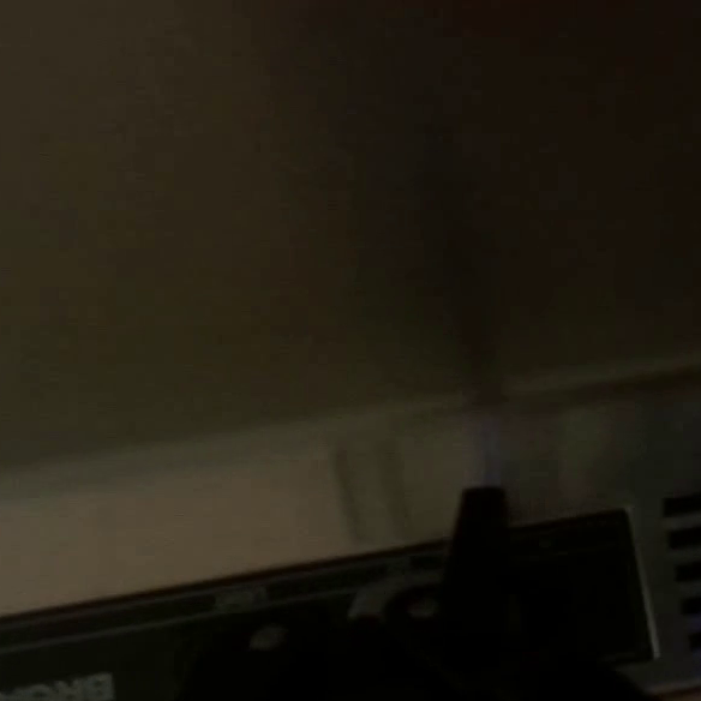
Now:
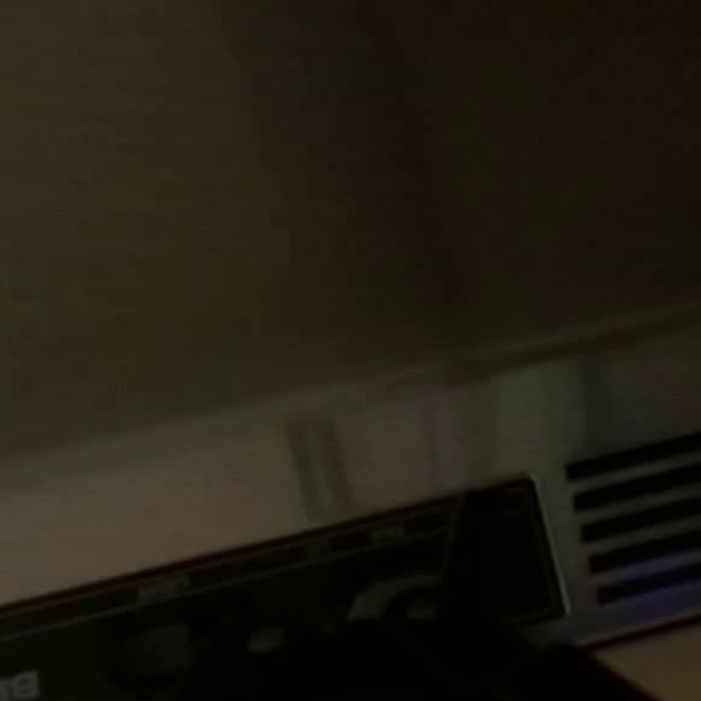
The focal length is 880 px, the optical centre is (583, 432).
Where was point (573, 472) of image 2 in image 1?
[670, 508]
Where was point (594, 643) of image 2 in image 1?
[676, 691]
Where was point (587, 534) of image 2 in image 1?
[681, 576]
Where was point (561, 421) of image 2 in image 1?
[661, 453]
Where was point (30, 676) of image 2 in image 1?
[104, 678]
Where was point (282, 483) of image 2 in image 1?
[366, 498]
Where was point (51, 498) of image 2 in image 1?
[128, 497]
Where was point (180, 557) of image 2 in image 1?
[259, 568]
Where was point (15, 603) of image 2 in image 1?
[90, 602]
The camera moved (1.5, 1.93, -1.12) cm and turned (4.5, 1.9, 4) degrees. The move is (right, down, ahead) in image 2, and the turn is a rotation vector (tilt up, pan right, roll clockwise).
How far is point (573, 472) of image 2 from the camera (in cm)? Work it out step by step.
Match in image 1: (670, 508)
Lens distortion: small
Corrected for the turn = (670, 508) rotated by (-4.5, -1.9, -4) degrees = (649, 573)
Shift in y = 573 - 472 = 101 px
Pixels from centre = 573 - 432 = 141 px
Depth = (focal length * move down - pixels from centre * move ahead) / shift = (880 * 1.93 - 141 * (-1.12)) / 101 = (1698.4 - (-157.92)) / 101 = 1856.32 / 101 = 18.4 cm
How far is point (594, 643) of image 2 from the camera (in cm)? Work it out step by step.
Match in image 1: (676, 691)
Lens distortion: small
Corrected for the turn = (676, 691) rotated by (-4.5, -1.9, -4) degrees = (669, 761)
Shift in y = 761 - 643 = 118 px
Pixels from centre = 761 - 432 = 329 px
Depth = (focal length * move down - pixels from centre * move ahead) / shift = (880 * 1.93 - 329 * (-1.12)) / 118 = (1698.4 - (-368.48)) / 118 = 2066.88 / 118 = 17.5 cm
